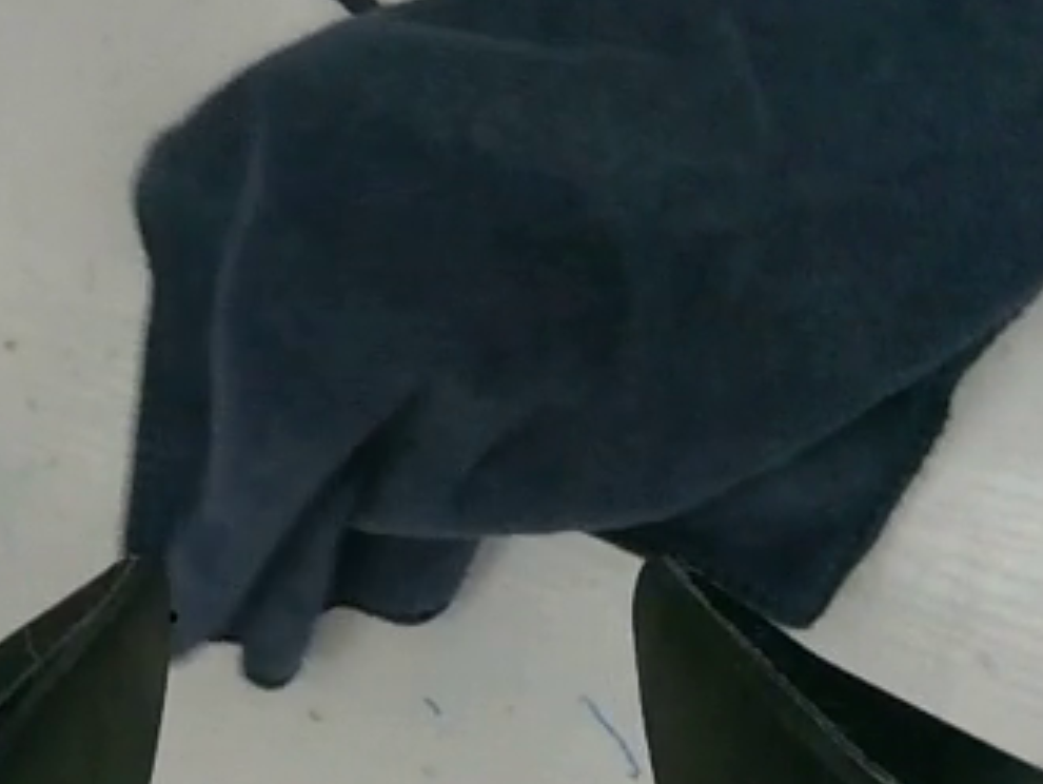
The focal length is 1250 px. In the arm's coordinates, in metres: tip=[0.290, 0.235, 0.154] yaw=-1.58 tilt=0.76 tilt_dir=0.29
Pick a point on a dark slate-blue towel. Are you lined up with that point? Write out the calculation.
Dark slate-blue towel: pixel (627, 238)
Going straight down, the gripper lands at: (560, 434)
Gap right in the picture ≈ 0.012 m
Gap up in the picture ≈ 0.041 m
Picture right, in the arm's axes = (cos(yaw), sin(yaw)) = (cos(-1.58), sin(-1.58)) = (-0.009, -1.000)
Picture up, in the arm's axes = (-sin(yaw), cos(yaw)) = (1.000, -0.009)
Move = gap right × picture right + gap up × picture up = 0.012 × (-0.009, -1.000) + 0.041 × (1.000, -0.009) = (0.041, -0.012) m
Goal = tip + move = (0.290, 0.235) + (0.041, -0.012) = (0.331, 0.223) m
Distance to move = √(0.041² + (-0.012)²) = 0.043 m
Lined up (within 0.02 m)? 0.043 ≥ 0.02, so no
